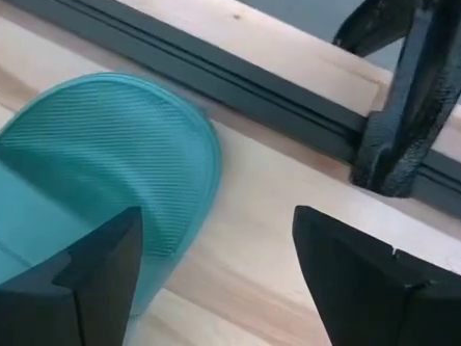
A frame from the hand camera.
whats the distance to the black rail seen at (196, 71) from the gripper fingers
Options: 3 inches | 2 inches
3 inches

